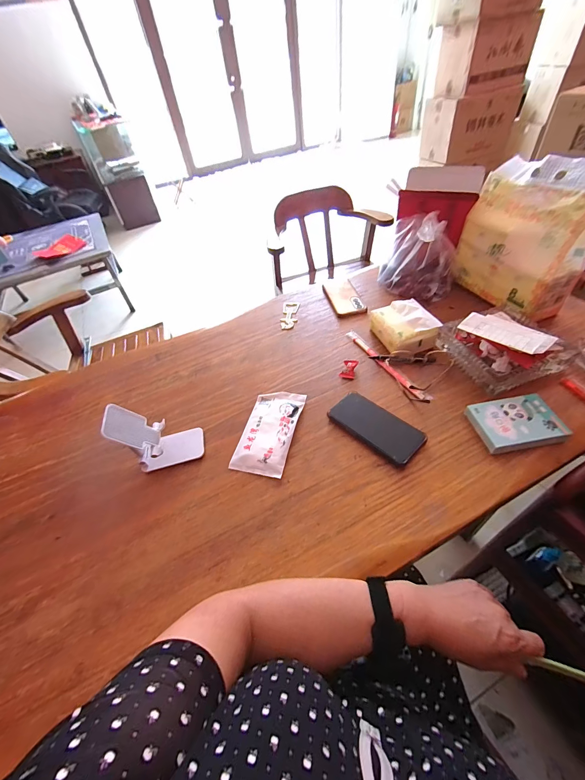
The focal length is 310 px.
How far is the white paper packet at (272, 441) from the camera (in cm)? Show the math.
Edge pixels: (280, 392), (254, 474)
Real size parallel to the image plane ≈ 15.5 cm
Size in pixels = sqrt((280 - 254)^2 + (474 - 392)^2) = 86 px
Distance = focal length * real size / size in pixels = 310 * 15.5 / 86 = 55.9 cm
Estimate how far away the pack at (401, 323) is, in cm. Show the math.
Edge pixels: (369, 325), (442, 325)
Real size parallel to the image plane ≈ 15.8 cm
Size in pixels = 442 - 369 = 73 px
Distance = focal length * real size / size in pixels = 310 * 15.8 / 73 = 67.1 cm
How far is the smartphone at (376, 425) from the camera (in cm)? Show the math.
Edge pixels: (340, 400), (416, 454)
Real size parallel to the image plane ≈ 16.0 cm
Size in pixels = sqrt((416 - 340)^2 + (454 - 400)^2) = 93 px
Distance = focal length * real size / size in pixels = 310 * 16.0 / 93 = 53.3 cm
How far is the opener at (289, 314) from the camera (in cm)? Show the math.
Edge pixels: (291, 301), (287, 331)
Real size parallel to the image plane ≈ 7.5 cm
Size in pixels = sqrt((291 - 287)^2 + (331 - 301)^2) = 30 px
Distance = focal length * real size / size in pixels = 310 * 7.5 / 30 = 77.5 cm
